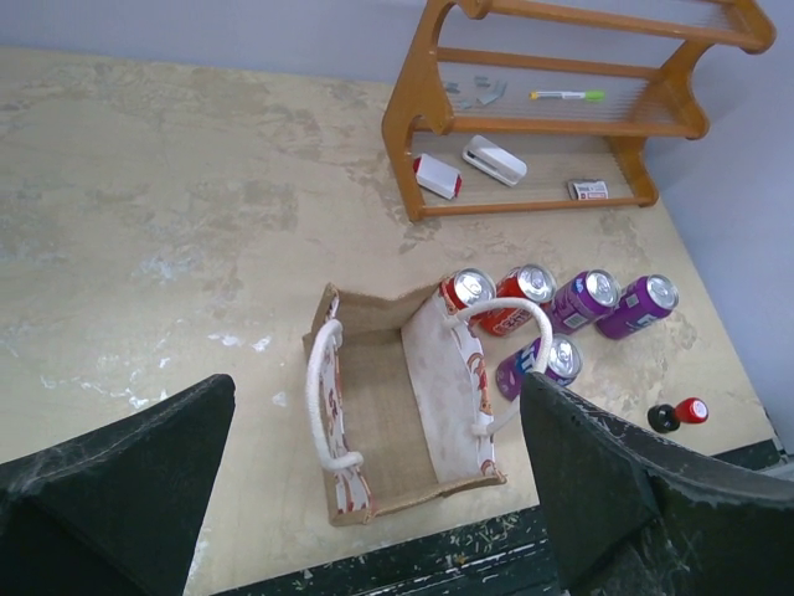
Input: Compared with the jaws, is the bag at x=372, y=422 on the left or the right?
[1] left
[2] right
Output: 1
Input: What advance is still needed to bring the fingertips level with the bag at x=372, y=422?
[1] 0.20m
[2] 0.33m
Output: 1
